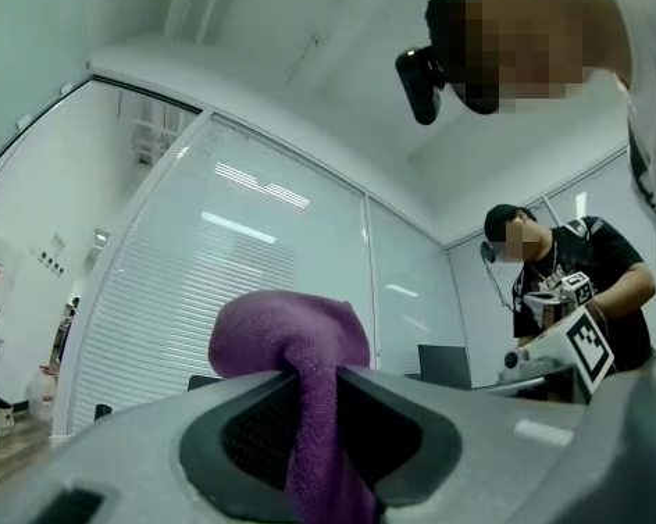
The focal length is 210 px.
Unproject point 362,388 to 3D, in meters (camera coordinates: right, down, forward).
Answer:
(0.014, 0.051, 0.077)

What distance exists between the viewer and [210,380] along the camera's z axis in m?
0.565

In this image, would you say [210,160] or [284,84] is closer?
[210,160]

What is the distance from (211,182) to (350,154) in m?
1.296

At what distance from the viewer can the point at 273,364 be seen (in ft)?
0.321

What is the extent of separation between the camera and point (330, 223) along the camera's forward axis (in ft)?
4.208

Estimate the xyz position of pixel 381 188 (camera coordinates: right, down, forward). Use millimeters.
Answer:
(494, -677, 1854)

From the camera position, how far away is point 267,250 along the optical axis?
3.113 feet

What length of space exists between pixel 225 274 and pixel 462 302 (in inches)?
84.98

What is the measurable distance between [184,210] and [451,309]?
2.169 metres

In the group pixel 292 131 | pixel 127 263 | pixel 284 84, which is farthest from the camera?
pixel 284 84

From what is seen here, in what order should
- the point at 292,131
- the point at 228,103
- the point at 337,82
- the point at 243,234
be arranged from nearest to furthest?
the point at 243,234
the point at 228,103
the point at 292,131
the point at 337,82

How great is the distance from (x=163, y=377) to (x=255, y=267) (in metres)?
0.550

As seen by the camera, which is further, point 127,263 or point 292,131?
point 292,131

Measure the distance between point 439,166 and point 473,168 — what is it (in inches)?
19.46

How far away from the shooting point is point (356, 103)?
2150mm

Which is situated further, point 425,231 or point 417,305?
point 425,231

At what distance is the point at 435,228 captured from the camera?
2293mm

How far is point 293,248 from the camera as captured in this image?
1.046 metres

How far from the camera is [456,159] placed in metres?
2.339

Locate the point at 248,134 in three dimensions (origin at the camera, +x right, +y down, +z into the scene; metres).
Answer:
(-0.502, -0.824, 1.171)

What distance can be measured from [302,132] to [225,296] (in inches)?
53.53

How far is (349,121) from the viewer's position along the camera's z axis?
210.5cm
